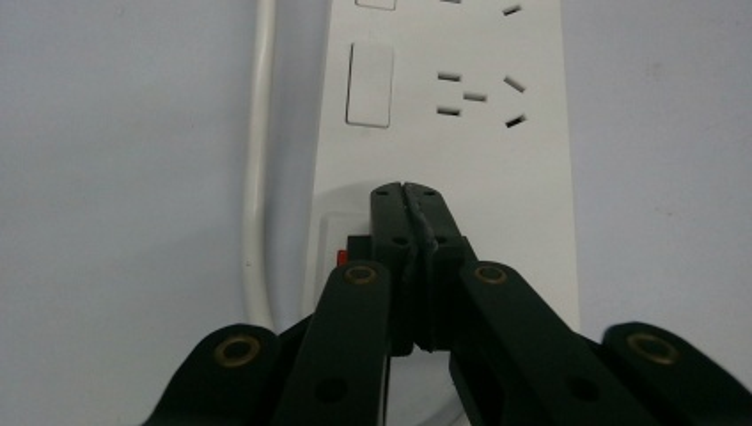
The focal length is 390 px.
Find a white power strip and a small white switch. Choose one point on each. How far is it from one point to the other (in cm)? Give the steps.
White power strip: at (446, 100), depth ≈ 12.8 cm
Small white switch: at (371, 57), depth ≈ 12.7 cm
Difference in the image plane ≈ 2.9 cm
Depth difference = 12.8 - 12.7 = 0.1 cm
Total distance = √(difference in the image plane² + depth difference²) = √(2.9² + 0.1²) = 2.9 cm
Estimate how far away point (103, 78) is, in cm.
13.8
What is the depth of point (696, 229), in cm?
15.9
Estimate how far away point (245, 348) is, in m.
0.062
